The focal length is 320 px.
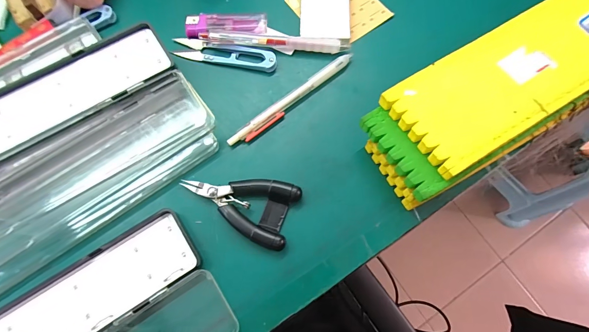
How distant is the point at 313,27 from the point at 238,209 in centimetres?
18.8

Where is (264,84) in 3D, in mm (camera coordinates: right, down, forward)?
(-28, -78, 302)

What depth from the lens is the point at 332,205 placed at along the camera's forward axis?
26.3 cm

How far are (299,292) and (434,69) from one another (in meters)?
0.20

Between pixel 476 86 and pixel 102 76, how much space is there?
0.30 m

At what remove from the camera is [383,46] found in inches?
12.70

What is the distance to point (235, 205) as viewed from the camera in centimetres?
26.2

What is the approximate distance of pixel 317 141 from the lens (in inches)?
10.96

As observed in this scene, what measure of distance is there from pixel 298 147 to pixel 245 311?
13.8cm

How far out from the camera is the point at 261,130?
28.5 centimetres

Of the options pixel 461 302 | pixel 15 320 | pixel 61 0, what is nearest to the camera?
pixel 15 320

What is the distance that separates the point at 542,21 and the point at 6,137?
446 mm

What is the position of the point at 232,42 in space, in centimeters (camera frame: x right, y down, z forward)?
(-5.9, -11.8, 30.3)

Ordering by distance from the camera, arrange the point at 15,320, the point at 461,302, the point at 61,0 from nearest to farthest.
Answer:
the point at 15,320, the point at 61,0, the point at 461,302

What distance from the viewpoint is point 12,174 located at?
0.796ft

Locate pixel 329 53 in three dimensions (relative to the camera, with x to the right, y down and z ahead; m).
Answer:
(0.034, -0.109, 0.308)

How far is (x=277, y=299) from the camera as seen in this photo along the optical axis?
0.24 metres

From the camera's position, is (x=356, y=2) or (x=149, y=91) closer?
(x=149, y=91)

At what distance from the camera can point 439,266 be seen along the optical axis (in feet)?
3.22

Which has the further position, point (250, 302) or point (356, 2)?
point (356, 2)

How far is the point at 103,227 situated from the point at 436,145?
266 millimetres

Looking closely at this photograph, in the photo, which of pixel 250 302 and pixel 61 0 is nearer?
pixel 250 302

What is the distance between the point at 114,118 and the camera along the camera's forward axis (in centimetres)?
26.7
